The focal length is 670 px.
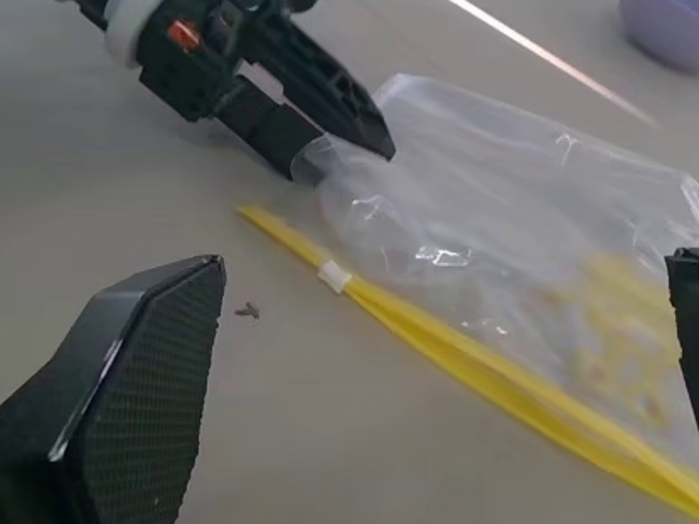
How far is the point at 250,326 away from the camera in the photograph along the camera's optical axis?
0.23 meters

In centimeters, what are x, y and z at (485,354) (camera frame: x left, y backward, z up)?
(-5.2, -25.3, -3.5)

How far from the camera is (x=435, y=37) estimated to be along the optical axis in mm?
457

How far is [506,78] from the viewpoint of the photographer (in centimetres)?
44.5

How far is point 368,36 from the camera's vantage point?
425mm

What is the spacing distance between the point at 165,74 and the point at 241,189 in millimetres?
55

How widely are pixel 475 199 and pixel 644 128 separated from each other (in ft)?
0.69

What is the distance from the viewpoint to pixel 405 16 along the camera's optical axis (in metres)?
0.47

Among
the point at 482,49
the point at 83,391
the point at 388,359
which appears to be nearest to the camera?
the point at 83,391

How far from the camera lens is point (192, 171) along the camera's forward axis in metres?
0.28

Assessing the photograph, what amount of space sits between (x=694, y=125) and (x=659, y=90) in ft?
0.16

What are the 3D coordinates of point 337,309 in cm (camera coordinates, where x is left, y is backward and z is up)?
(0.4, -25.1, -1.7)

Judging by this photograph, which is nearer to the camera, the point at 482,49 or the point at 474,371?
the point at 474,371

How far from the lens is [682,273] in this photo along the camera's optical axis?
0.309 ft

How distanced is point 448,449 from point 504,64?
32.4cm

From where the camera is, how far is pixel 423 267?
0.28 meters

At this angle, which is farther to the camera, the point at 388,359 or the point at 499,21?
the point at 499,21

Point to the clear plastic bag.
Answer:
(528, 219)
